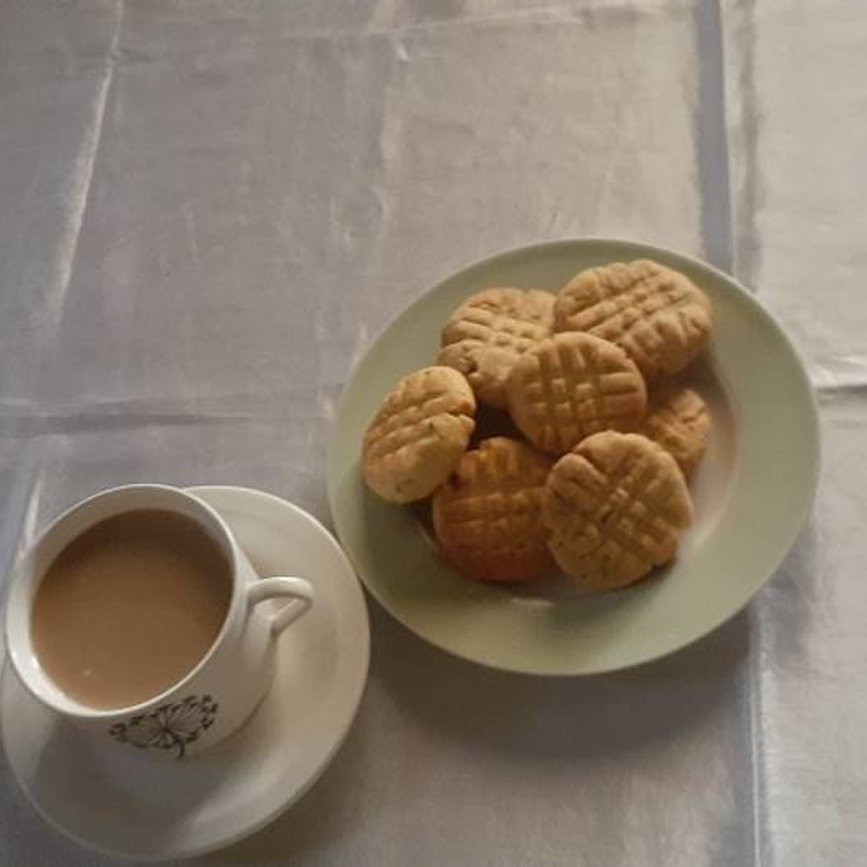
The white teacup at (x=207, y=680) appears at a camera distance of 703 millimeters.
The distance between the lens and the plate of biscuits at (x=572, y=455) is 728 millimeters.
From the viewpoint of this photo, the biscuit at (x=639, y=313) is 773 millimeters away.
By my estimate, the white saucer at (x=248, y=755) is 743 millimeters from the camera.
Looking through the camera, the green plate at (x=724, y=489) is about 755 millimeters away.
The plate of biscuits at (x=572, y=455) and the white saucer at (x=248, y=755) are 172 millimeters apart.
Measured from the camera, the farther of the surface at (x=299, y=336) and the surface at (x=167, y=571) is the surface at (x=299, y=336).
